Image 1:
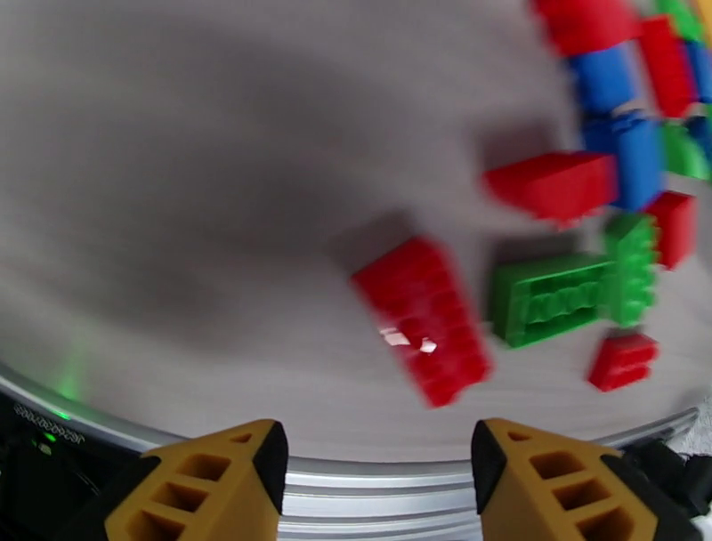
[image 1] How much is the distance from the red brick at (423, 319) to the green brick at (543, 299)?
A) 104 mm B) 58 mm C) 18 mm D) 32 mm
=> B
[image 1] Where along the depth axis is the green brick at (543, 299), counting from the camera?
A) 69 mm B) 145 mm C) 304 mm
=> B
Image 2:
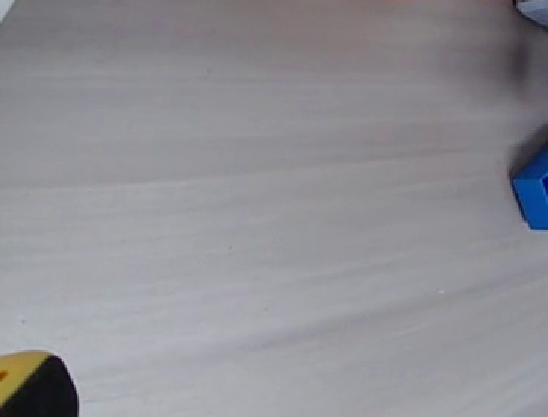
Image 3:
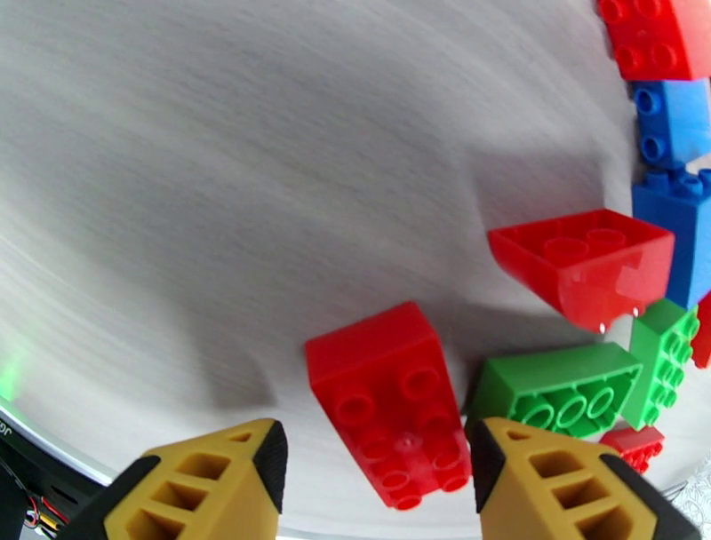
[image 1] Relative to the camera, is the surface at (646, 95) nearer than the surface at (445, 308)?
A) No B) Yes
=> A
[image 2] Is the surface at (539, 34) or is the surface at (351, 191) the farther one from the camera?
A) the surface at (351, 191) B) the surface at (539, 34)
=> B
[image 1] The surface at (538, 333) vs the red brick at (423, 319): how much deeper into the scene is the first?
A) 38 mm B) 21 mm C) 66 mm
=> B
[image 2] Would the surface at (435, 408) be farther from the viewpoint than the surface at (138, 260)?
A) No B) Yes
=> B
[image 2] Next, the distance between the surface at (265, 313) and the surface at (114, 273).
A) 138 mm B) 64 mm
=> B
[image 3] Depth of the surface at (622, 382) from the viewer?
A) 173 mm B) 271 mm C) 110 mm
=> C
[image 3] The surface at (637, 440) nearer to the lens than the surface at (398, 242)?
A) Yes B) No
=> B
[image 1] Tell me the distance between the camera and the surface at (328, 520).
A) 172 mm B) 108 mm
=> A
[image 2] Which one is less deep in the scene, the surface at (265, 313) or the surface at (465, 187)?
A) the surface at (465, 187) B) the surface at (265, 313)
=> B
